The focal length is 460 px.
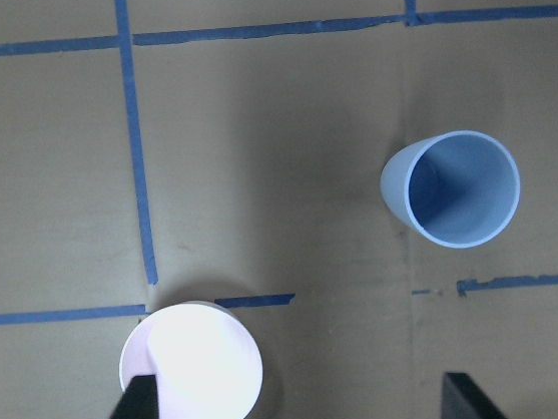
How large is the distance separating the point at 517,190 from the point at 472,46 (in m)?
0.158

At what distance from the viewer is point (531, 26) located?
40.1 centimetres

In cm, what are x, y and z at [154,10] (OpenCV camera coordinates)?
(-10.6, -16.9, 39.1)

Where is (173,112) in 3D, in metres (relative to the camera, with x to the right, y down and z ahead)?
(-0.092, -0.085, 0.403)

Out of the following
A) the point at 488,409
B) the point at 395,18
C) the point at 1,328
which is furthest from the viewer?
the point at 1,328

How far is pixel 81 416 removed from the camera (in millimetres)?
438

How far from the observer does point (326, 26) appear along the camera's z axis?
0.396 m

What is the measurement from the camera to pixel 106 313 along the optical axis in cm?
42.5

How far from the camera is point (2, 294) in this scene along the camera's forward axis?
0.421 meters

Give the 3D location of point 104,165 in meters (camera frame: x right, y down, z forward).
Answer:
(-0.155, -0.039, 0.408)

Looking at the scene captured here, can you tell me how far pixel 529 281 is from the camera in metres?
0.431

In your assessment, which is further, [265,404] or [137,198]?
[265,404]

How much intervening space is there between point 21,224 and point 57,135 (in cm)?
8.7

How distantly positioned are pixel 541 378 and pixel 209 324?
31.8cm

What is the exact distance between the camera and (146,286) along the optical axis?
0.423 metres

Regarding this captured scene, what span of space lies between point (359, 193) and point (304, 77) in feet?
0.371

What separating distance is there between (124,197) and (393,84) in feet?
0.843

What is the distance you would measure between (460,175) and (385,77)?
0.348 feet

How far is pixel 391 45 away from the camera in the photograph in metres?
0.400

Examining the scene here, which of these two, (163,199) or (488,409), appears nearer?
(488,409)

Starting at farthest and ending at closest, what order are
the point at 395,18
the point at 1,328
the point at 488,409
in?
the point at 1,328
the point at 395,18
the point at 488,409

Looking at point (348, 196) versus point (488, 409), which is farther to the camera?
point (348, 196)

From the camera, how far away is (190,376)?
17.05 inches
